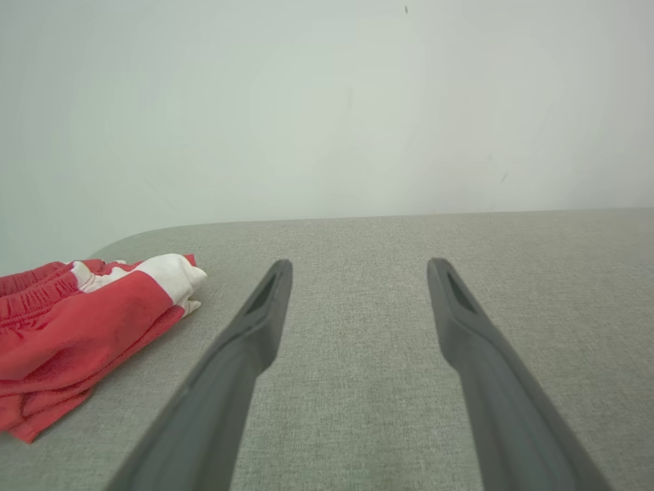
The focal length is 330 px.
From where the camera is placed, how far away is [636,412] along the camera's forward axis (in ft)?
0.536

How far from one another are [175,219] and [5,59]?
33.8cm

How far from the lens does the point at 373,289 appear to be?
0.277m

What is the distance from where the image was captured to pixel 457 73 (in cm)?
49.1

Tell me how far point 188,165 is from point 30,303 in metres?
0.401

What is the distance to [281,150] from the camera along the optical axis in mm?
558

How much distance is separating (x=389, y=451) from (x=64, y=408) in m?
0.197

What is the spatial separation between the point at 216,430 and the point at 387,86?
535 millimetres

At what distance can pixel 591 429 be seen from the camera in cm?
16.0

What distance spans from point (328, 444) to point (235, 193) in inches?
19.35

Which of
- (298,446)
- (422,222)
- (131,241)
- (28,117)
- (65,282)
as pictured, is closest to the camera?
(298,446)

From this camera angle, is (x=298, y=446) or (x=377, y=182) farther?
(x=377, y=182)

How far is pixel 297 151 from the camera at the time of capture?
21.92 inches

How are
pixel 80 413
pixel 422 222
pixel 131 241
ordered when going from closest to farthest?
1. pixel 80 413
2. pixel 422 222
3. pixel 131 241

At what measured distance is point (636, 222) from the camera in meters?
0.362

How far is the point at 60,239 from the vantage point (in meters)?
0.657

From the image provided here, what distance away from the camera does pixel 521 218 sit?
0.389 metres

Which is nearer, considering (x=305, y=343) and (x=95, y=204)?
(x=305, y=343)

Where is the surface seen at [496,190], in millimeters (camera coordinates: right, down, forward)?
(301, -98, 568)

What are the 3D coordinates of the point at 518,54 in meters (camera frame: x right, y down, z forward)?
(0.286, -0.286, 0.474)

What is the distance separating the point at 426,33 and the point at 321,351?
0.476 metres

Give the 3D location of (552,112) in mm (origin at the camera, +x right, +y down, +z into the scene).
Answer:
(364, -216, 506)

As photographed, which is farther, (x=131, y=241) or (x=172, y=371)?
(x=131, y=241)
